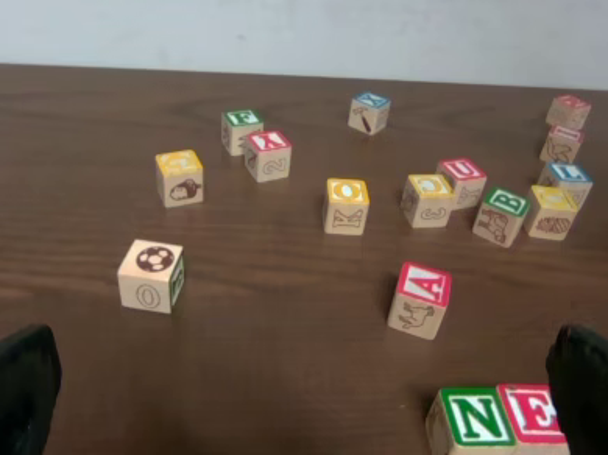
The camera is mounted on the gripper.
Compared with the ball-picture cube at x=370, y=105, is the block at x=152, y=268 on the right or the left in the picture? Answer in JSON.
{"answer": "left"}

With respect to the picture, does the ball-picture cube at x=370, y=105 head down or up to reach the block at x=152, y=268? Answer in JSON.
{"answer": "down"}

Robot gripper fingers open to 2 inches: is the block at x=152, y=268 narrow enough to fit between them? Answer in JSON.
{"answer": true}

